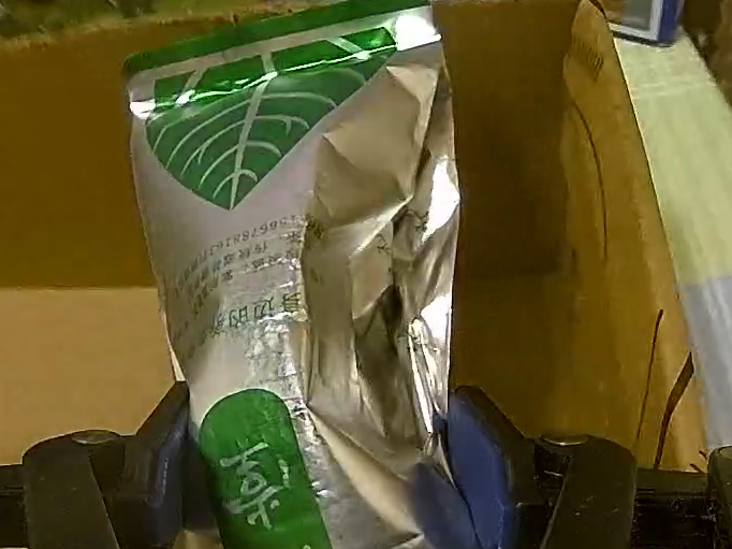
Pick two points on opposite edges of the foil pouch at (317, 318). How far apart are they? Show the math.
Physical span ~ 4.8 cm
Opposite edges: (166, 328), (451, 311)
Apparent span = sqrt((451 - 166)**2 + (328 - 311)**2) = 286 px
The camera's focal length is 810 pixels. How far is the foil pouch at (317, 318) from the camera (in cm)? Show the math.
Depth = focal length * physical span / apparent span = 810 * 4.8 / 286 = 13.6 cm
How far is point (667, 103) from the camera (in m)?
0.34
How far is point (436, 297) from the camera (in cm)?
13.5
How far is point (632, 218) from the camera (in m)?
0.15
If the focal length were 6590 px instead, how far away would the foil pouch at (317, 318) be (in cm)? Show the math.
Depth = focal length * physical span / apparent span = 6590 * 4.8 / 286 = 110.6 cm
